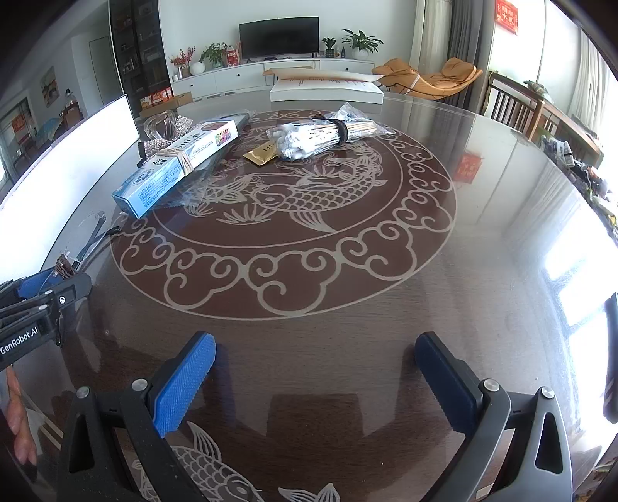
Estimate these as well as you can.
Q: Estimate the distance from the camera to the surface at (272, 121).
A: Around 290 mm.
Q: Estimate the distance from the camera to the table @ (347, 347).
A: Around 115 mm.
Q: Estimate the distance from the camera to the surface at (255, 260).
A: Around 147 mm.
